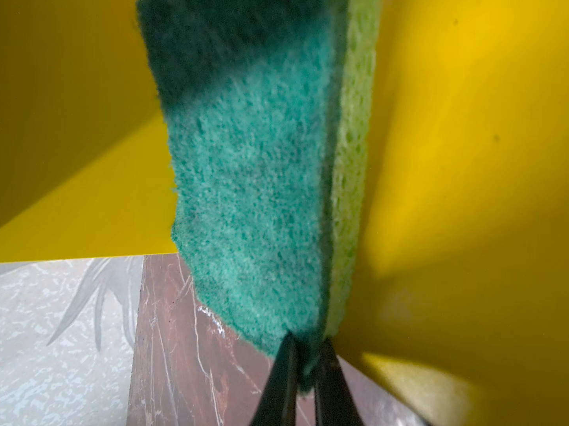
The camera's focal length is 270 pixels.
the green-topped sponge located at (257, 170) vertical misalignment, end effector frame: Up by 5.6 cm
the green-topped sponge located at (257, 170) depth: 8.5 cm
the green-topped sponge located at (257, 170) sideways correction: Left by 1.3 cm
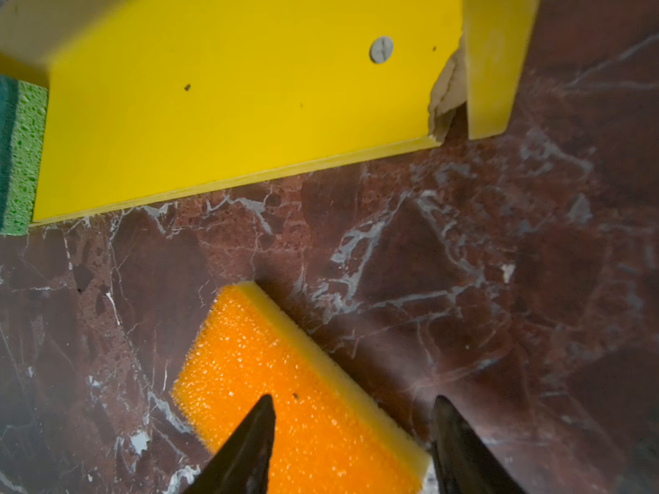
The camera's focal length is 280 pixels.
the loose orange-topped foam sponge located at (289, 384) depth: 11.8 cm
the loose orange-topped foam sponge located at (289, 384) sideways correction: Left by 2.4 cm
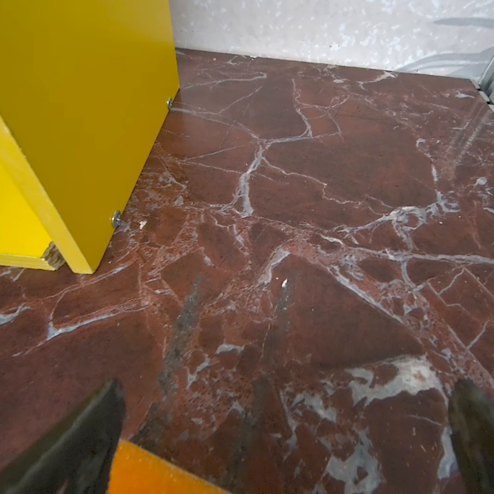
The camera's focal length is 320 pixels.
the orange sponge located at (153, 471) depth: 12.6 cm
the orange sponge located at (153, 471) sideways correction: Left by 4.9 cm
